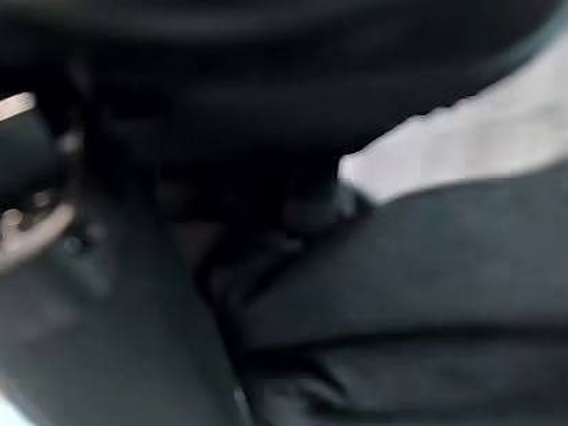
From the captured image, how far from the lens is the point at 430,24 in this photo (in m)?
0.056

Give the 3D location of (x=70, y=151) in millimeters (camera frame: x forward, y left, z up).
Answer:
(56, 29, 9)

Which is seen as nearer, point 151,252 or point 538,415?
point 151,252

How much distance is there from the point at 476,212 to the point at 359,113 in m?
0.038

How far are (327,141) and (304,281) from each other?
3.1cm

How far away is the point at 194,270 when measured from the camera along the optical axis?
0.292ft

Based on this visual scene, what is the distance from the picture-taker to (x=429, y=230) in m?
0.093

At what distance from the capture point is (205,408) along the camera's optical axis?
0.071 meters

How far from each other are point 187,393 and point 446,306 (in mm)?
58

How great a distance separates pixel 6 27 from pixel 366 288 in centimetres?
7.7

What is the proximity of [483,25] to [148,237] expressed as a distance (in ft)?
0.174

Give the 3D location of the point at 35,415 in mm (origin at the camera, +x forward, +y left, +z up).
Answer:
(62, 41, -33)

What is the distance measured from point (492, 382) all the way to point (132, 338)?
79mm

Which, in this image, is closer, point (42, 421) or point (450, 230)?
point (42, 421)

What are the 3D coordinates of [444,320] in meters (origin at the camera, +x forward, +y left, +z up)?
(0.094, -0.035, -0.024)

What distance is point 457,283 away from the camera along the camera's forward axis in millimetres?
93

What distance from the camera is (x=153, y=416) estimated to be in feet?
0.216

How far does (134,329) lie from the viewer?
6.0cm

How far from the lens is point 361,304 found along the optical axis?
0.092m

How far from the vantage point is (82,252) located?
2.09 inches

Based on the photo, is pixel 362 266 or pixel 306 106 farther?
pixel 362 266
